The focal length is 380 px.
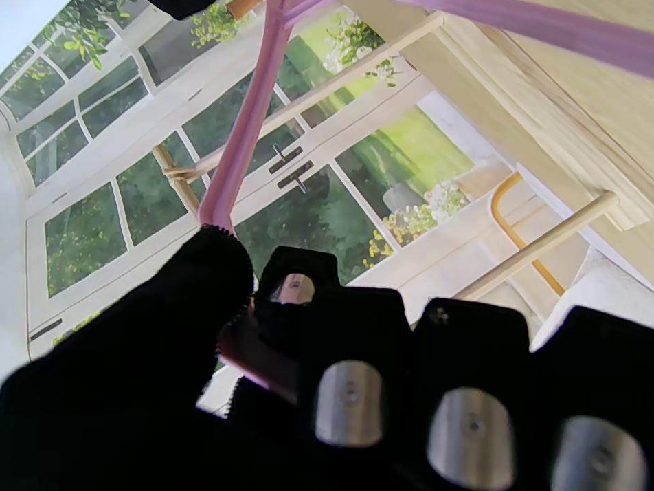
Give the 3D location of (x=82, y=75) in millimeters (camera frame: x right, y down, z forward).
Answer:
(-571, -396, 878)

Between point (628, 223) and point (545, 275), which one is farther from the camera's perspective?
point (545, 275)

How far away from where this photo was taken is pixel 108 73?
33.85 inches

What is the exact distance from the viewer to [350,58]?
0.697 meters

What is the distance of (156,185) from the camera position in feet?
2.373

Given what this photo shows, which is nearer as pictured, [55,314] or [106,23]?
[55,314]

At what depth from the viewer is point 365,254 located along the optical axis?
22.36 inches

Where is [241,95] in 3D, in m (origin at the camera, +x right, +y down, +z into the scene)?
(-0.168, -0.296, 0.742)

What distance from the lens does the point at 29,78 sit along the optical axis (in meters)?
0.924

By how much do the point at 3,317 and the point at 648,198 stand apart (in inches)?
36.80

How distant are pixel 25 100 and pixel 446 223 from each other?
1013 mm

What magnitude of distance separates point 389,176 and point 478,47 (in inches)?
10.34

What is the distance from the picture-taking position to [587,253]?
18.23 inches

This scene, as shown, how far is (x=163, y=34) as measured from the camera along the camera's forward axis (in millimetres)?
858

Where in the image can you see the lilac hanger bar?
[243, 143]

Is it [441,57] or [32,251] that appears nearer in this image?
[441,57]

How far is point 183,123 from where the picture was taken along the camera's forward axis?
2.490ft

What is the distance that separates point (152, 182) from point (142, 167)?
1.86 inches
